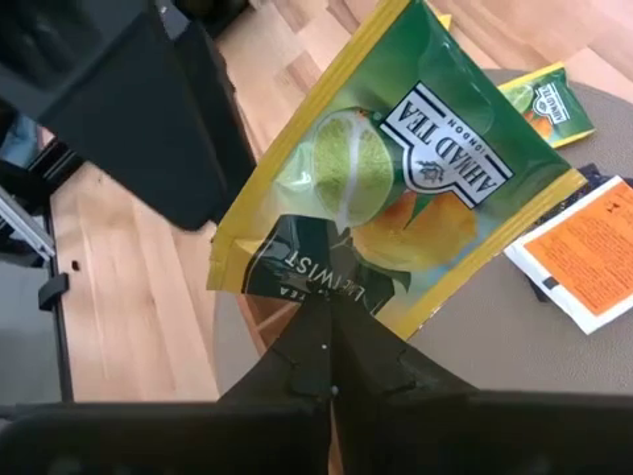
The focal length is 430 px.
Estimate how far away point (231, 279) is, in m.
0.097
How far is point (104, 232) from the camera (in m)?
0.541
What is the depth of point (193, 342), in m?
0.414
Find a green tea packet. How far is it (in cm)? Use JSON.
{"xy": [409, 173], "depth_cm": 8.9}
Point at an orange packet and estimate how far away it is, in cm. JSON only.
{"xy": [608, 252], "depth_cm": 24.6}
